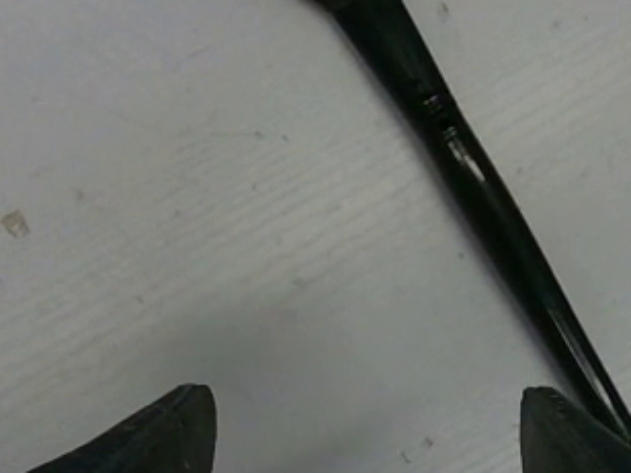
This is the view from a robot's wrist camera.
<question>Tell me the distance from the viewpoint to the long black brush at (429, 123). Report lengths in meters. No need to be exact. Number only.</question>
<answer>0.22</answer>
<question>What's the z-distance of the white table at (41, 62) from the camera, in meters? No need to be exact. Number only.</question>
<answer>0.22</answer>
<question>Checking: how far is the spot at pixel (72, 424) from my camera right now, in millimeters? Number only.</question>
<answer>216</answer>
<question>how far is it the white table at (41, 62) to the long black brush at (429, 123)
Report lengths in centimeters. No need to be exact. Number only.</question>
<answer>10</answer>
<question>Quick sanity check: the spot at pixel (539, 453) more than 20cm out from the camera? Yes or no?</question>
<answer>No</answer>
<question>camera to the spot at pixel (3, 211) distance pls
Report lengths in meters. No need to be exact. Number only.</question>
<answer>0.22</answer>
